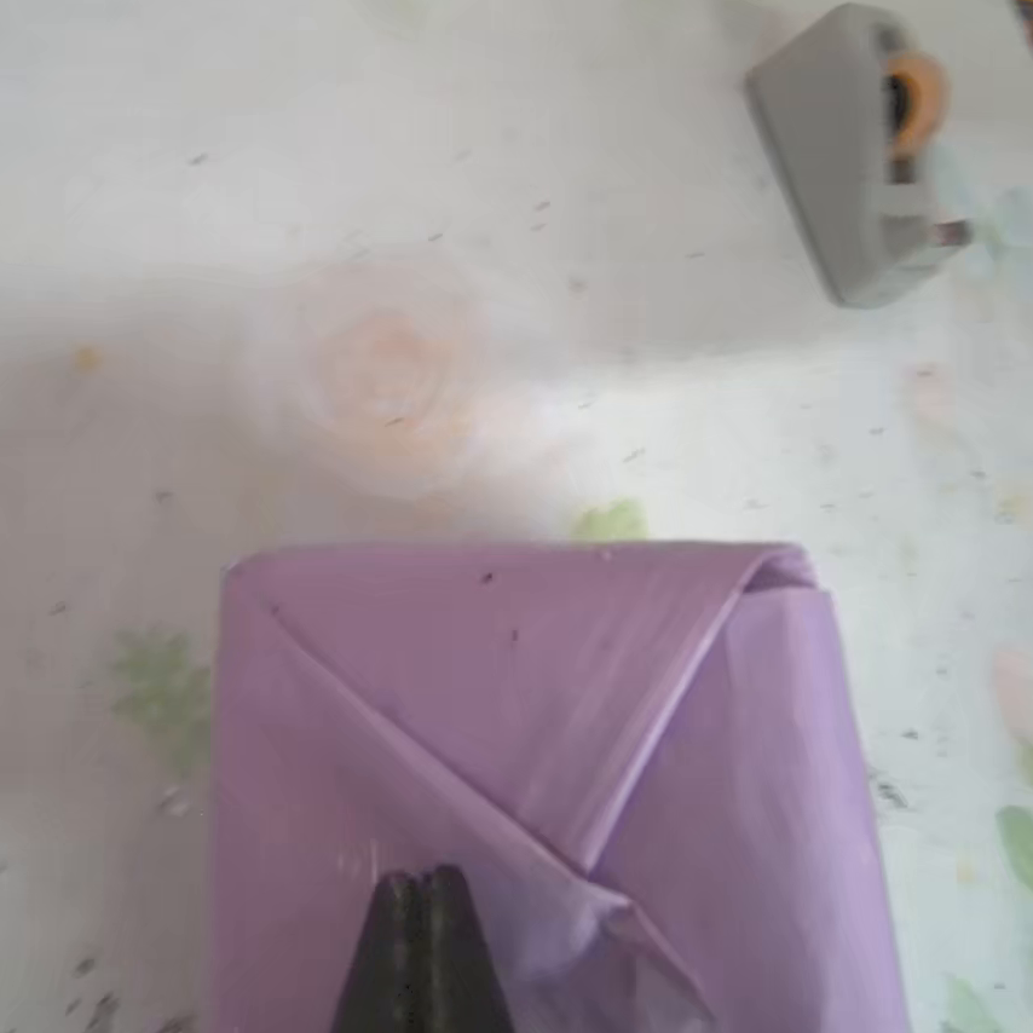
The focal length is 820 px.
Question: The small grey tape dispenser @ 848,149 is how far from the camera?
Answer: around 35.7 centimetres

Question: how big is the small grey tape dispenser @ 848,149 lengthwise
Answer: around 11.7 centimetres

